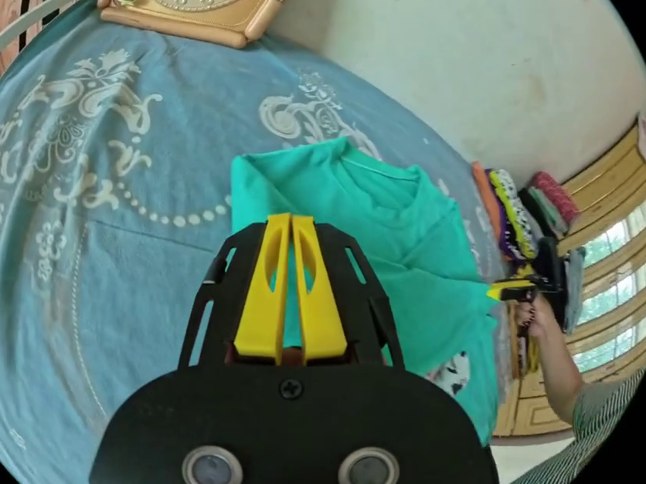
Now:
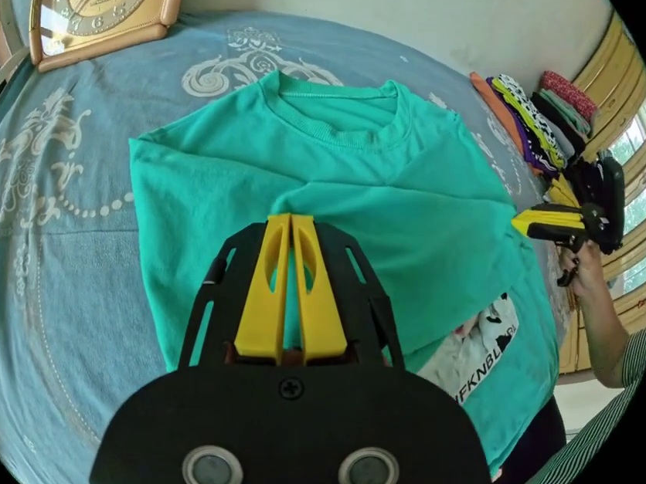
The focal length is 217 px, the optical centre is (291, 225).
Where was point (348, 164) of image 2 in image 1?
[380, 235]
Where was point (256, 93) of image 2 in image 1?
[327, 153]
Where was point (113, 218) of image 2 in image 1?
[189, 232]
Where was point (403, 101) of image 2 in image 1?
[422, 187]
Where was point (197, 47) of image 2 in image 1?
[272, 76]
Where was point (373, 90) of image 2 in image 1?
[403, 172]
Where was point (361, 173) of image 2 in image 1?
[387, 247]
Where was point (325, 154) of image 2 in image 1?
[366, 223]
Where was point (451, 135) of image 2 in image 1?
[448, 221]
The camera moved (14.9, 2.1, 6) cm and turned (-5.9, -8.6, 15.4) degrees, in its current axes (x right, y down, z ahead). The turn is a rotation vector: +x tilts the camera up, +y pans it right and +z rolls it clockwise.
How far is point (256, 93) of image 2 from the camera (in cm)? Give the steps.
In image 1: (327, 153)
Lens distortion: too large to triangulate
Estimated depth ≈ 34.1 cm
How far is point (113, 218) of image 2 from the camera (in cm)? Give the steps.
In image 1: (189, 232)
Lens distortion: too large to triangulate
Estimated depth ≈ 23.6 cm
